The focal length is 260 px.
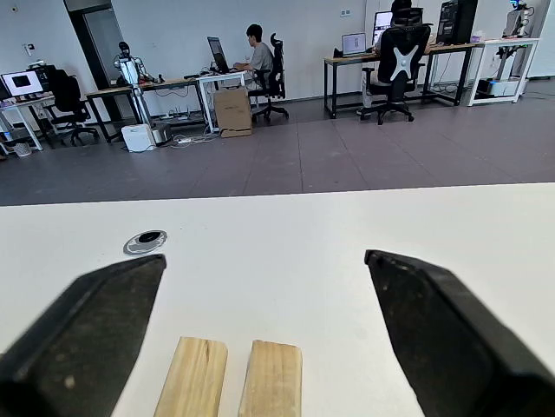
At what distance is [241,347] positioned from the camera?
7.79 inches

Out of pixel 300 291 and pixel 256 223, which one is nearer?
pixel 300 291

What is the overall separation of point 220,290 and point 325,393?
0.421 feet

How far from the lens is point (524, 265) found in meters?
0.229

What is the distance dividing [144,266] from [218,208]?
29.6 cm

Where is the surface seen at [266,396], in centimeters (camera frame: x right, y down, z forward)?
(-0.3, 9.9, 15.9)

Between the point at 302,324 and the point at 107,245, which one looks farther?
the point at 107,245

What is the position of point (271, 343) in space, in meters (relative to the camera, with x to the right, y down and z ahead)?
(0.000, 0.078, 0.185)

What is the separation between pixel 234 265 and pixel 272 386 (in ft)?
0.448

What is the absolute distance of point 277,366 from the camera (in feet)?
0.565

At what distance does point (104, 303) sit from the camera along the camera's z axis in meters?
0.064

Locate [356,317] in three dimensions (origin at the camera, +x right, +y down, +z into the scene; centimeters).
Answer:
(6.7, 6.7, 20.9)

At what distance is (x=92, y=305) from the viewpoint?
6.1cm

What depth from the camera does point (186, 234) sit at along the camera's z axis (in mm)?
334

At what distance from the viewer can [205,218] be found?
35.8 centimetres

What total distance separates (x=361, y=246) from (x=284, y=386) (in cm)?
16.3

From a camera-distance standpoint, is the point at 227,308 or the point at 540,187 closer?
the point at 227,308

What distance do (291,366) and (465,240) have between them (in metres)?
0.218

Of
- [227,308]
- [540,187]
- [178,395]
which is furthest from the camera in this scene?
[540,187]

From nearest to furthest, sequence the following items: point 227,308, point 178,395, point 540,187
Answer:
point 178,395, point 227,308, point 540,187

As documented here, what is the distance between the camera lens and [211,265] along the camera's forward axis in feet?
0.932

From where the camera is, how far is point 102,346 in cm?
6.2

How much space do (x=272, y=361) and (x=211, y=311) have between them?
0.080 m
